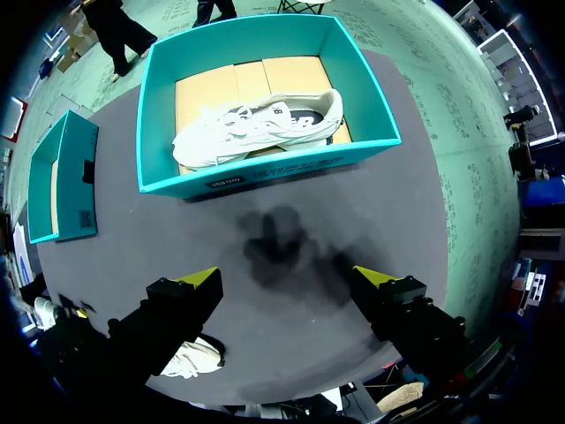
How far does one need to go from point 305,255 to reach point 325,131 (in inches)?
8.82

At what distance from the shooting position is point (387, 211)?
1.213ft

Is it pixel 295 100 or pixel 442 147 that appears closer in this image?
pixel 295 100

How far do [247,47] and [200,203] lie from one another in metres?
0.341

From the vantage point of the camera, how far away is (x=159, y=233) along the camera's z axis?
312 mm

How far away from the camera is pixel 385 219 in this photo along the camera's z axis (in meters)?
0.368

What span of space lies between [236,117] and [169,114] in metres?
0.168

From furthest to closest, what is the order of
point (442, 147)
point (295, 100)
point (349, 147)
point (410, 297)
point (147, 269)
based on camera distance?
point (442, 147) → point (147, 269) → point (295, 100) → point (349, 147) → point (410, 297)

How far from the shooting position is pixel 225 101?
329 mm

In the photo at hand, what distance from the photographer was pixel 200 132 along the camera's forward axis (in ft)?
0.833

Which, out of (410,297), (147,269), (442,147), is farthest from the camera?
(442,147)

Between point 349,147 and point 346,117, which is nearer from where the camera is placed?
point 349,147

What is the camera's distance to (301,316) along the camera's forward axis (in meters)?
0.338

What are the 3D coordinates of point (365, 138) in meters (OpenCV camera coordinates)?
(0.144, -0.121, 0.309)

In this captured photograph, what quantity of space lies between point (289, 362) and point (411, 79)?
7.881 feet

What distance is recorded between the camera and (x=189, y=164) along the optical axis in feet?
0.880

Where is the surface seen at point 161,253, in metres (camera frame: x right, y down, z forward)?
(-0.256, 0.101, 0.311)

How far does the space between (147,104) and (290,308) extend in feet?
1.475

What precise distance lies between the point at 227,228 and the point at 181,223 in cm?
9.5

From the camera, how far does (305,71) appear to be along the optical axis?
13.85 inches

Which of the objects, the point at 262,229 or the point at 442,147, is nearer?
the point at 262,229

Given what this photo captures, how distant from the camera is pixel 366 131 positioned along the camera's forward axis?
0.973 ft

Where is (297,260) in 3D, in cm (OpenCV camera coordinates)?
(2.1, 10.7, 34.2)
